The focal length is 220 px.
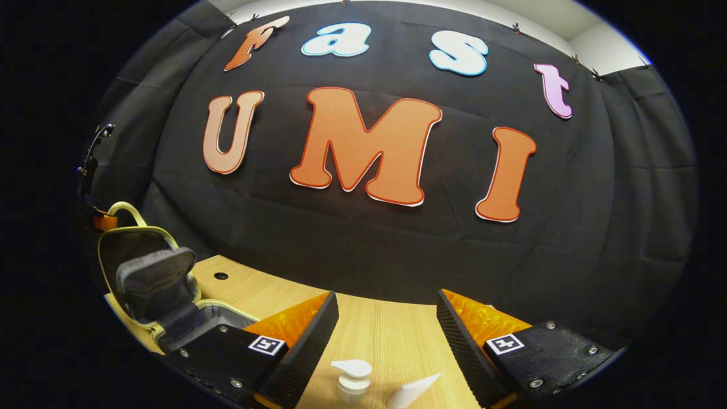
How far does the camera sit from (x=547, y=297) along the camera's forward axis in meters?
0.510

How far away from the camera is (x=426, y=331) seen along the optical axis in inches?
18.30

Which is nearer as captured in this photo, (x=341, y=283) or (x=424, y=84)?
(x=424, y=84)

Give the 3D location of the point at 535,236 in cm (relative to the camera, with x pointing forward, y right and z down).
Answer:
(48.9, 53.0, 11.9)

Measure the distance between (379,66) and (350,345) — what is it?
2.708ft

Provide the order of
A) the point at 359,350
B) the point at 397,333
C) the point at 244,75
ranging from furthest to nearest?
the point at 244,75 > the point at 397,333 > the point at 359,350

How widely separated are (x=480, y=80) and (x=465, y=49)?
14.7 centimetres

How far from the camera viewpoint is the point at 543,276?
1.650ft

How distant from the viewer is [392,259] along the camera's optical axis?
1.844 ft

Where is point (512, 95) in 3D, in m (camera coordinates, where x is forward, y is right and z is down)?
(0.430, 0.431, -0.371)

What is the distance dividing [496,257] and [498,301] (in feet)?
0.736

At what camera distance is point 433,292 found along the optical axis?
22.76 inches

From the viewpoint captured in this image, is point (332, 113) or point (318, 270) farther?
point (318, 270)

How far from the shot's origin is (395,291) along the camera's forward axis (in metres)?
0.595

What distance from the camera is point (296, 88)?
512mm

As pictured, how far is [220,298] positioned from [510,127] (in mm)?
979

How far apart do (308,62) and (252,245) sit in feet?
2.249

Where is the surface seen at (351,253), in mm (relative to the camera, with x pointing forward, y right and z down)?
(573, -35, 155)

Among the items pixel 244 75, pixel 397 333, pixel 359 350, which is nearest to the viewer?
pixel 359 350

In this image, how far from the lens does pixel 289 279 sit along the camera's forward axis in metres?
0.633

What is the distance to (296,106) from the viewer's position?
51.7cm

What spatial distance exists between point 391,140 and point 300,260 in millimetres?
465

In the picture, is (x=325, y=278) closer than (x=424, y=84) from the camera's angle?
No
